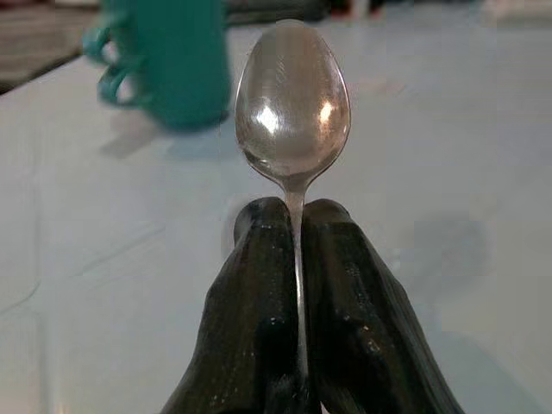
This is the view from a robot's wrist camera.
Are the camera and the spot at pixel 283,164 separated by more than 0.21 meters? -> No.
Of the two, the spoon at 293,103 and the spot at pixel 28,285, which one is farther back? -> The spot at pixel 28,285.
